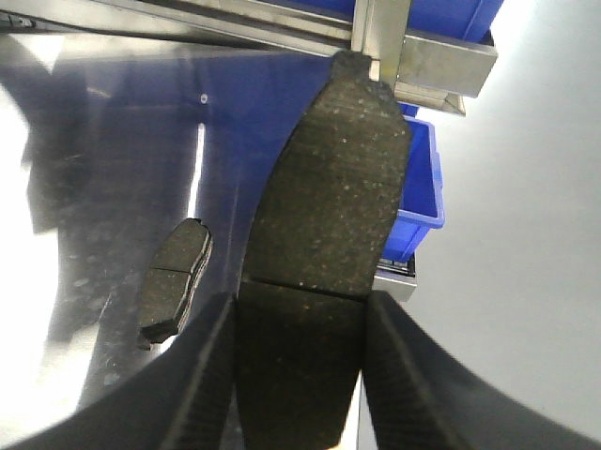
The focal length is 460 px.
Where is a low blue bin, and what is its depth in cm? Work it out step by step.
Pixel: (423, 171)
Edges: (409, 257), (432, 125)
Apparent size = sqrt((432 - 409)**2 + (257 - 125)**2) = 134 px
Actual size ~ 34.8 cm
Depth = focal length * actual size / apparent size = 460 * 34.8 / 134 = 119.5 cm
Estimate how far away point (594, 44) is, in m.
2.416
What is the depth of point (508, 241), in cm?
152.9
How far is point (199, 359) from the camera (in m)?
0.085
